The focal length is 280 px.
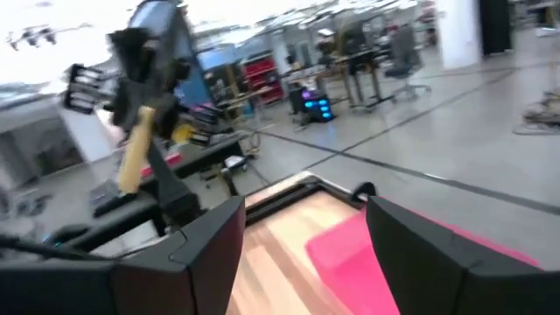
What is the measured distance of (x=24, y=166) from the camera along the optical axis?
4.522 meters

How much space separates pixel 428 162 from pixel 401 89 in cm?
288.3

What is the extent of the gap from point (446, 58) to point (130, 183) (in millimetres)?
6151

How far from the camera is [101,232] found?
872 mm

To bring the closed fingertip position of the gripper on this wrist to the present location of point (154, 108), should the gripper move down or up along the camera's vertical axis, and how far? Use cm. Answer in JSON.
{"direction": "up", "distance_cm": 7.7}

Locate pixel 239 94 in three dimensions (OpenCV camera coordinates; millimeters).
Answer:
(-849, -1323, 5889)

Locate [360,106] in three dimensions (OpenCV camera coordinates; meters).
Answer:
(1.434, -0.928, 5.023)

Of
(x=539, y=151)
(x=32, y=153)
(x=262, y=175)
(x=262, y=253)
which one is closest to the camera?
(x=262, y=253)

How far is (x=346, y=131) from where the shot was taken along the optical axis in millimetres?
4239

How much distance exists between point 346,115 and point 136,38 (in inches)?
194.35

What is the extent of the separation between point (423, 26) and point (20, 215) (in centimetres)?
719.2

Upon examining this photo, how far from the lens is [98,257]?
0.630 meters

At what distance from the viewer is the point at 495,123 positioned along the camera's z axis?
290.4 centimetres

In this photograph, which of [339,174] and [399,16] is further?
[399,16]

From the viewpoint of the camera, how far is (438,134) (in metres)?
3.114

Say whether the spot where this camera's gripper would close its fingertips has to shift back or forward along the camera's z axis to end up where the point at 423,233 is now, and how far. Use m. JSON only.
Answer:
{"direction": "back", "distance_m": 0.036}

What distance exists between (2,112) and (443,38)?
7.387 m

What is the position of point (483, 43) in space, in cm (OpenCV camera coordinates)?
(367.7, -208.4, 507.1)

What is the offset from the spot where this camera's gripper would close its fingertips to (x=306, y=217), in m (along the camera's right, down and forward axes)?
(0.055, 0.126, 0.588)

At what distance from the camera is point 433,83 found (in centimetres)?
516.8

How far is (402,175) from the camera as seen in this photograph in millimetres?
2534

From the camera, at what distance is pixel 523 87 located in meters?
3.642

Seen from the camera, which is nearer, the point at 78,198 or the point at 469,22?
the point at 78,198

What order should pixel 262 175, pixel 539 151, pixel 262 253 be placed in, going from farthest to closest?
pixel 262 175, pixel 539 151, pixel 262 253

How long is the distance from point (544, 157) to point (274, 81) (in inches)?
180.04

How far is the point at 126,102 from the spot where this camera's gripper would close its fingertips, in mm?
312

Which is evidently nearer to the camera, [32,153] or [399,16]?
[32,153]
